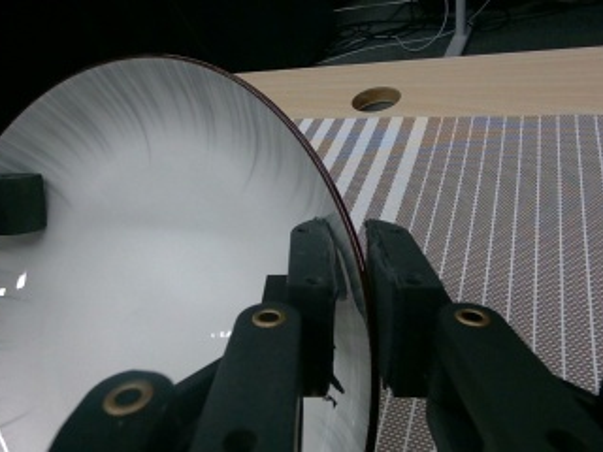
Q: Report the point-to-point distance between the spot at pixel (x=566, y=102) and the spot at pixel (x=102, y=181). Report lengths in centimetres. Leave out the unit.
A: 36
Q: Work out how far the spot at pixel (x=168, y=309) is from the camera's viewpoint. Report lengths in centimetres. Leave out the unit.
A: 16
Q: How far is the spot at pixel (x=323, y=96) from the spot at pixel (x=168, y=309) in centimetres? Leave out the unit.
A: 34
Q: depth from camera for the spot at pixel (x=102, y=181)
Report lengths in centimetres. Leave out the unit.
A: 17
Q: What's farther from the viewpoint: the spot at pixel (x=323, y=96) or the spot at pixel (x=566, y=102)?
A: spot at pixel (x=323, y=96)
